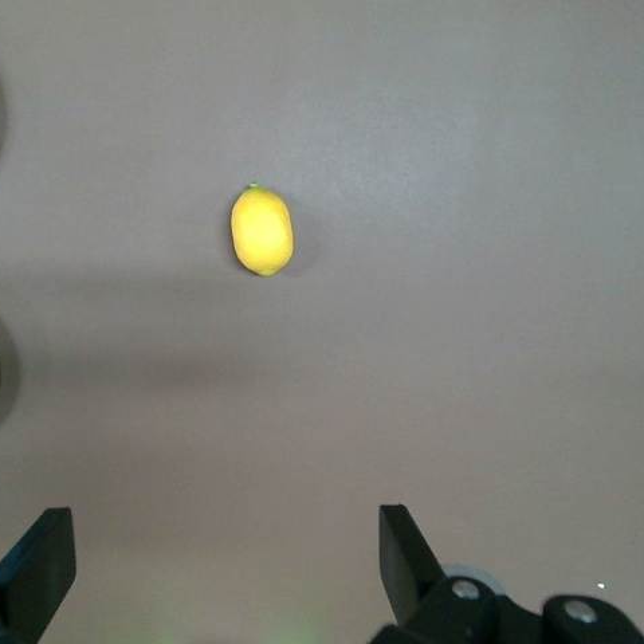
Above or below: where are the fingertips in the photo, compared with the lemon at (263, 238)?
below
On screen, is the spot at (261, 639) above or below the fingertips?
below
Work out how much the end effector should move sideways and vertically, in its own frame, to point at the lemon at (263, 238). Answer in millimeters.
right by 16 millimeters and up by 103 millimeters
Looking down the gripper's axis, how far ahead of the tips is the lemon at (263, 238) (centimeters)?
~36 centimeters
